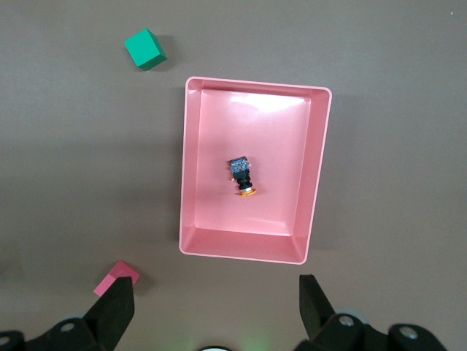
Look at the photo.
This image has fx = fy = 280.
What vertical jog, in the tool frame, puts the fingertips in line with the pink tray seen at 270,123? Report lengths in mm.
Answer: 118mm up
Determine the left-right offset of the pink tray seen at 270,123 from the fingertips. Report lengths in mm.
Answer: 85mm to the right
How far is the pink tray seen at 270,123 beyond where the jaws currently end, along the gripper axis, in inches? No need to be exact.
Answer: 17in
